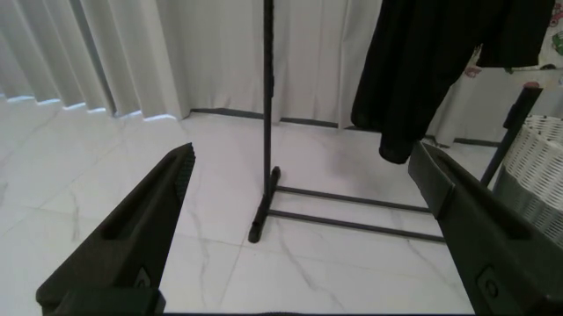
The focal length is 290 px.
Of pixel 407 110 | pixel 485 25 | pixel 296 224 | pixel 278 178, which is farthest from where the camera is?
pixel 278 178

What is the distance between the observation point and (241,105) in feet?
5.681

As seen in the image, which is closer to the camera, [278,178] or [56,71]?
[278,178]

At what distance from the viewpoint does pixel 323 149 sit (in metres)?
1.485

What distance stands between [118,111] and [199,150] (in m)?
0.662

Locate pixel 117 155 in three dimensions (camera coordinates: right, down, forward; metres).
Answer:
(-0.785, -0.018, 1.377)

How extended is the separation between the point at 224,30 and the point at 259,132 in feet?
1.842

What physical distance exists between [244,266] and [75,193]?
79.1cm

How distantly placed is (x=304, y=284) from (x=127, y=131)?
4.122 feet

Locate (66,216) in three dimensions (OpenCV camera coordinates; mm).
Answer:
(-798, 213, 1060)

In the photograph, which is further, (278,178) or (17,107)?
(17,107)

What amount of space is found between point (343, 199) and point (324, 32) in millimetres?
832

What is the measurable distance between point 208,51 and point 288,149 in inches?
27.63

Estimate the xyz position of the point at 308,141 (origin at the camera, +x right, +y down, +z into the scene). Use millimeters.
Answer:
(151, -95, 1543)

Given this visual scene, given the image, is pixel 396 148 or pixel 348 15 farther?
pixel 348 15

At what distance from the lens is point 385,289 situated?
868 mm

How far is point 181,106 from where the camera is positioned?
5.500ft

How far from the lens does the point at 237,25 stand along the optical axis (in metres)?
1.455

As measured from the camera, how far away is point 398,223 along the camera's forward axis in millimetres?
1086

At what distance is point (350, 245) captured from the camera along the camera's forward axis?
996 millimetres

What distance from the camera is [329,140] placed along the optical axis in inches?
61.33

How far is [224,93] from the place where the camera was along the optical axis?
1715mm

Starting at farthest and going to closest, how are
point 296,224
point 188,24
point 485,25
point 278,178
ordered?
point 188,24 → point 278,178 → point 296,224 → point 485,25
